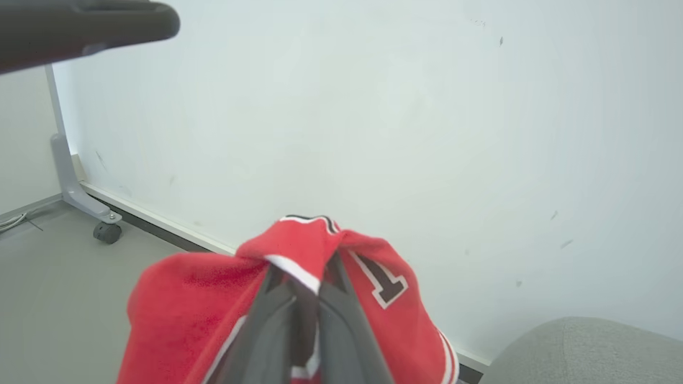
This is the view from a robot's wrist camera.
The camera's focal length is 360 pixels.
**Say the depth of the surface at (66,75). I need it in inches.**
Approx. 32.8 inches.

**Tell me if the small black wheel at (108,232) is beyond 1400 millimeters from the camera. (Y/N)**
N.

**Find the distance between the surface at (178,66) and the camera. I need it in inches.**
Approx. 27.7 inches.

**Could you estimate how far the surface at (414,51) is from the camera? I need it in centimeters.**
Approx. 52.5 centimeters.

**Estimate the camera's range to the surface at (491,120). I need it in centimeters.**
Approx. 51.2 centimeters.

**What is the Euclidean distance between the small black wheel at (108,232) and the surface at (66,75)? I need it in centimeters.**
Approx. 39.7 centimeters.

